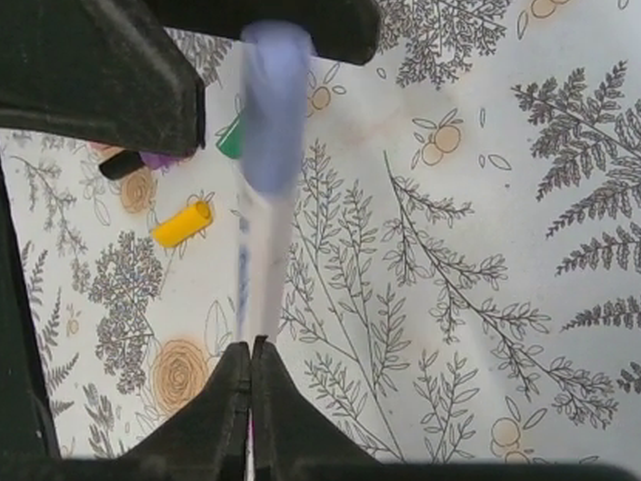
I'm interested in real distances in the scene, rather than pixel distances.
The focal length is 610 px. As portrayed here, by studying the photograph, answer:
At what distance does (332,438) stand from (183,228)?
0.214 m

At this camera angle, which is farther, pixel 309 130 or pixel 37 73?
pixel 309 130

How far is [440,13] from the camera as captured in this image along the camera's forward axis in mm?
238

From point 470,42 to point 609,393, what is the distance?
0.129 m

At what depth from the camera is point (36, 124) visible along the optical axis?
100 mm

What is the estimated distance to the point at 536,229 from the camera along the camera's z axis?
0.209 meters

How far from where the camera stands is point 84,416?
0.321 meters

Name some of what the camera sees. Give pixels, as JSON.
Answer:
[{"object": "pen", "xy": [255, 265]}]

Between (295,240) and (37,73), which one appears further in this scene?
(295,240)

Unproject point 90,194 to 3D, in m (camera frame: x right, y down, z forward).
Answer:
(-0.133, -0.027, 0.342)

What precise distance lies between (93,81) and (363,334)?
166mm

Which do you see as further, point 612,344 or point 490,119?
point 490,119

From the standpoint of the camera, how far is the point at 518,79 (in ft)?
0.718

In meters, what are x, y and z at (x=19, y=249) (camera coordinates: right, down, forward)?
(-0.196, 0.006, 0.377)

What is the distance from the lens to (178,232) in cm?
28.9

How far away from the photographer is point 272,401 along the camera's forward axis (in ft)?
0.333

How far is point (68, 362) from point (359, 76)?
0.225 metres

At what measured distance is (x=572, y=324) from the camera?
19.9 cm
